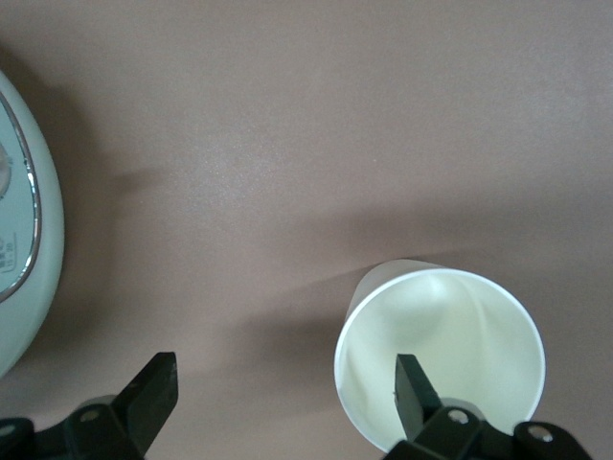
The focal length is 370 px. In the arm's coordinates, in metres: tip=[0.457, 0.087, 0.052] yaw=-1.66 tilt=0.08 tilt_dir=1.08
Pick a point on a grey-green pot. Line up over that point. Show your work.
Grey-green pot: pixel (19, 241)
Going straight down, the gripper lands at: (300, 332)
Gap right in the image: about -0.121 m
Gap up in the image: about 0.061 m
Image right, in the arm's axes = (cos(yaw), sin(yaw)) = (cos(-1.66), sin(-1.66)) = (-0.089, -0.996)
Image up, in the arm's axes = (-sin(yaw), cos(yaw)) = (0.996, -0.089)
Move = gap right * image right + gap up * image up = -0.121 * (-0.089, -0.996) + 0.061 * (0.996, -0.089) = (0.072, 0.115) m
New position = tip + move = (0.457, 0.087) + (0.072, 0.115) = (0.529, 0.202) m
Length of the move = sqrt(0.072^2 + 0.115^2) = 0.136 m
Already lined up (within 0.02 m)? 0.136 >= 0.02, so no
